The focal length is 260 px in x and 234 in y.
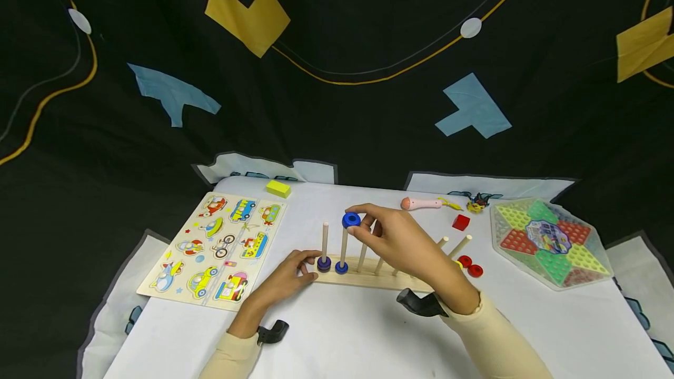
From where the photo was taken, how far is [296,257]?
1.732ft

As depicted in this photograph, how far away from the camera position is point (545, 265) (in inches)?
23.24

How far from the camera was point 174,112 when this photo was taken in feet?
1.55

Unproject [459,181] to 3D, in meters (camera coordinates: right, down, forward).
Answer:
(0.314, -0.021, 0.694)

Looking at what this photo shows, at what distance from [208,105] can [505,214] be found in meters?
0.76

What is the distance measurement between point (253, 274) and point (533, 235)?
2.212 ft

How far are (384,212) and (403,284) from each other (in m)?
0.28

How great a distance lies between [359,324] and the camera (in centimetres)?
49.7

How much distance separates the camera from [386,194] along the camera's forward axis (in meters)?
0.73

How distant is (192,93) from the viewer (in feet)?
1.60

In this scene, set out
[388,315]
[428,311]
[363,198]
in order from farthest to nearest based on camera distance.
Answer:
[363,198] → [388,315] → [428,311]

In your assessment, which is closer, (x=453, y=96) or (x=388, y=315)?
(x=453, y=96)

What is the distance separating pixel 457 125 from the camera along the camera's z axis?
514 millimetres

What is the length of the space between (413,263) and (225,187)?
595mm

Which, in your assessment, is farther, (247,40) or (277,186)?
(277,186)

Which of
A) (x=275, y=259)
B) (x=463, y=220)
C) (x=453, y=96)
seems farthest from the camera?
(x=463, y=220)

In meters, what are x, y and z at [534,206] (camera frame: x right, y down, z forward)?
(0.521, 0.055, 0.700)

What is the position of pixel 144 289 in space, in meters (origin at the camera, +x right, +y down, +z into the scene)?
(-0.404, 0.228, 0.517)

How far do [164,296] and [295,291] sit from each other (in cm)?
26.7

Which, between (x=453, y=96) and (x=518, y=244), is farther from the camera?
(x=518, y=244)

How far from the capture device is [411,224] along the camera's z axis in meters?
0.33

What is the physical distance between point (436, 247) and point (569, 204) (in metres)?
0.62

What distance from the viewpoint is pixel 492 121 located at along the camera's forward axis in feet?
1.63
